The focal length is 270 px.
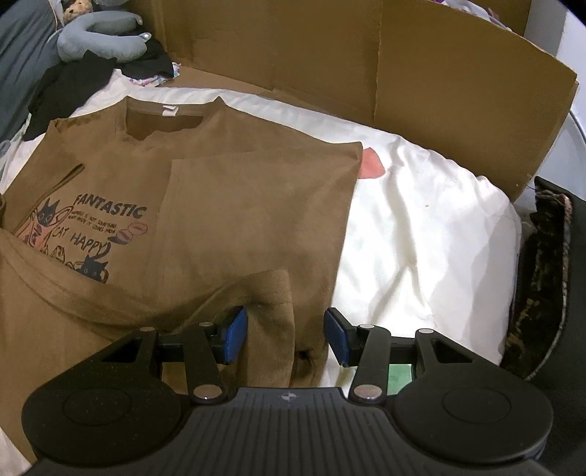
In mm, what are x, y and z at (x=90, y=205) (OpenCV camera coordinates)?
(-217, -46, 236)

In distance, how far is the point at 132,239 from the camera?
0.700 feet

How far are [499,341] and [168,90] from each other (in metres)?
0.580

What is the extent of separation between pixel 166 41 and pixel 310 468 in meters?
0.853

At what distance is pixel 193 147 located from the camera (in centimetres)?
28.3

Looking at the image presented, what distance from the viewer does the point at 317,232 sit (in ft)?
0.714

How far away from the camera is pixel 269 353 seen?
0.132 meters

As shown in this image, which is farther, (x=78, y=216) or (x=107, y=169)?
(x=107, y=169)

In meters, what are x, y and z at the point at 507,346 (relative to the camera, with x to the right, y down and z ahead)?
(0.165, 0.074, 0.147)

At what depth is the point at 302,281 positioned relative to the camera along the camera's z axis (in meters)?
0.193

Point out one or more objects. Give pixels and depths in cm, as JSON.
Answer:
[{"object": "cardboard", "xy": [421, 73], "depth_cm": 24.3}]

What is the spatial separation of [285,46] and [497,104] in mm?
332

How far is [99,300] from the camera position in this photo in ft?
0.577

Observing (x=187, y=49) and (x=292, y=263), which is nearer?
(x=292, y=263)

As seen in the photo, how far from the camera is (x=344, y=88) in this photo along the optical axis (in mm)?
345

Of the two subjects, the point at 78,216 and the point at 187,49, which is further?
the point at 187,49

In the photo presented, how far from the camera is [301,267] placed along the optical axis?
199 millimetres

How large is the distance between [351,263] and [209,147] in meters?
0.201
